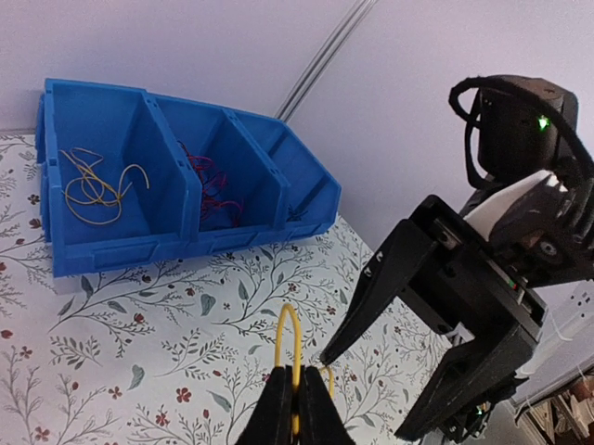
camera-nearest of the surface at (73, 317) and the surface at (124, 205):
The surface at (73, 317)
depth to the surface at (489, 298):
5.3 inches
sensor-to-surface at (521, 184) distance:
4.2 inches
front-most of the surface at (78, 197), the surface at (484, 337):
The surface at (484, 337)
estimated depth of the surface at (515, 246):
4.4 inches
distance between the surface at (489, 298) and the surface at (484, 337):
1.1 inches
